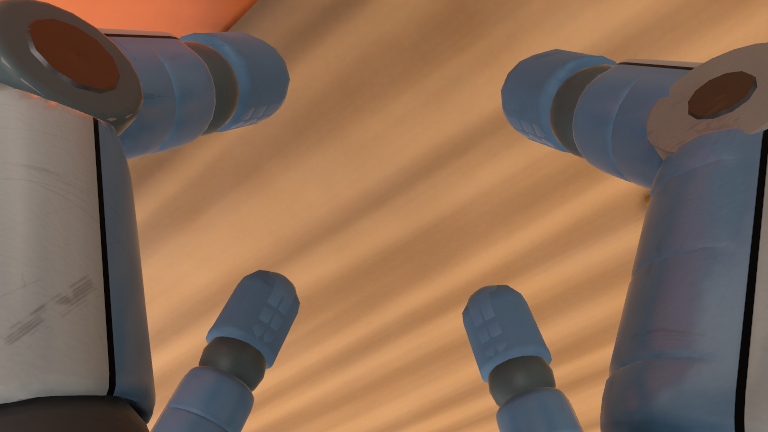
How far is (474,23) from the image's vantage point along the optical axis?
185mm

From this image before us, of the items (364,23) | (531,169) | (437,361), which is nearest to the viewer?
(364,23)

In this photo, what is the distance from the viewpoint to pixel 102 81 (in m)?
0.076

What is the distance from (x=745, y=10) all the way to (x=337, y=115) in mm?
144

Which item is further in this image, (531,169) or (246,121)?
(531,169)

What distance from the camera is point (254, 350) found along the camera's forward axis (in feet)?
0.513

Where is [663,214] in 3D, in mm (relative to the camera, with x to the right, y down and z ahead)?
(35, 0, 68)

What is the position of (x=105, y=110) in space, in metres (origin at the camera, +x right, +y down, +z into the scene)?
(-0.038, -0.014, 0.074)

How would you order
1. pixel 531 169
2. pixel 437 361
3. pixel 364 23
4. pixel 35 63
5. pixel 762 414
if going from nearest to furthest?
pixel 762 414 → pixel 35 63 → pixel 364 23 → pixel 531 169 → pixel 437 361

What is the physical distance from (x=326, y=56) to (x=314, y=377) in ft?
0.649

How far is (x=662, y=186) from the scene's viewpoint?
0.072 metres

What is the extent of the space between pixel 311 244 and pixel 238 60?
0.144m

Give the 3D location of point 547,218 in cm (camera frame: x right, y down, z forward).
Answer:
(7.2, 0.1, 24.2)

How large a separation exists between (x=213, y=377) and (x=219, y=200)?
0.335 ft

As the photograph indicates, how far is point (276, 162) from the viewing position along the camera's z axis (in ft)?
0.723

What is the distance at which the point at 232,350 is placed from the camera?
15.3cm

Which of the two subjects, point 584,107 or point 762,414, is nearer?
point 762,414

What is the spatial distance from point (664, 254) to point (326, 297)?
22.2cm

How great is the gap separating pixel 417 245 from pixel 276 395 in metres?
0.148

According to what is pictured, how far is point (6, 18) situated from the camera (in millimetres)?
69

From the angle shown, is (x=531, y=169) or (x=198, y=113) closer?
(x=198, y=113)

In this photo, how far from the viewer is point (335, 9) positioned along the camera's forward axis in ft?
0.594

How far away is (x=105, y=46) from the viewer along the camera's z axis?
0.268ft
